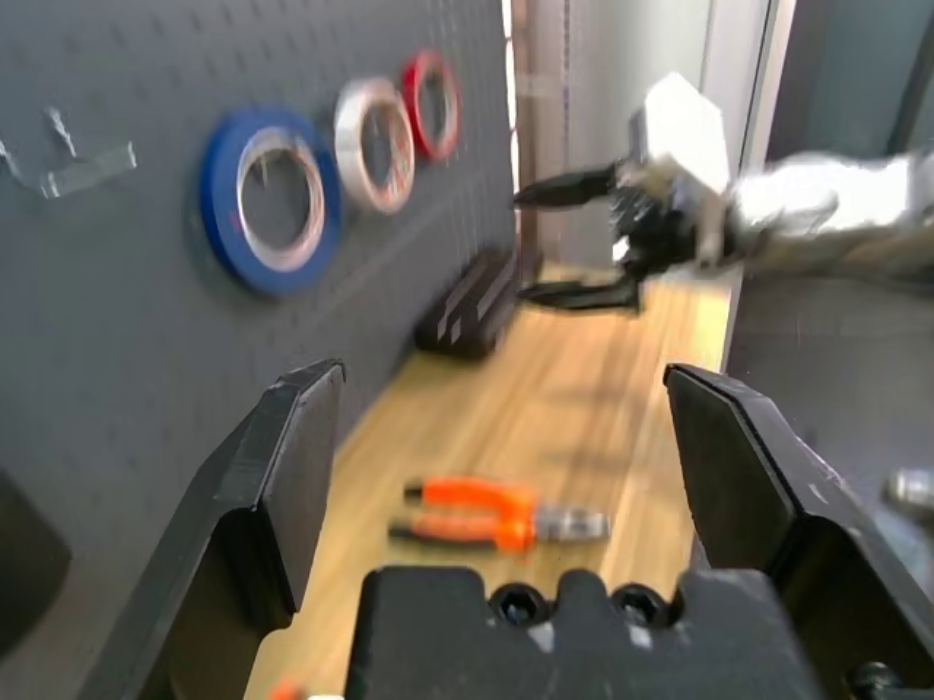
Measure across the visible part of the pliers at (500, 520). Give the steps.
True span ≈ 4.6 cm
Opposite edges: (497, 548), (504, 484)
Span in pixels = √((504 − 497)² + (548 − 484)²) = 64 px
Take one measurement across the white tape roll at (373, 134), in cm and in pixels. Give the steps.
True span ≈ 9.4 cm
Opposite edges: (368, 79), (380, 211)
Span in pixels = √((380 − 368)² + (211 − 79)²) = 133 px
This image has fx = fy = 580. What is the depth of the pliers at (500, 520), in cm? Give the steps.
Depth = focal length × true span / span in pixels = 580 × 4.6 / 64 = 41.7 cm
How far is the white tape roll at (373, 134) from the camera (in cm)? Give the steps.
Depth = focal length × true span / span in pixels = 580 × 9.4 / 133 = 41.0 cm
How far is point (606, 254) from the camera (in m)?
1.03
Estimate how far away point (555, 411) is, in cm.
50.6
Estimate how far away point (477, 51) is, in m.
0.61
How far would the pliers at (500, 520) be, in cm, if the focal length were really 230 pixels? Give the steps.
Depth = focal length × true span / span in pixels = 230 × 4.6 / 64 = 16.5 cm
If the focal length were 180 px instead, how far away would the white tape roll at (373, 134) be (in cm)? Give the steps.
Depth = focal length × true span / span in pixels = 180 × 9.4 / 133 = 12.7 cm
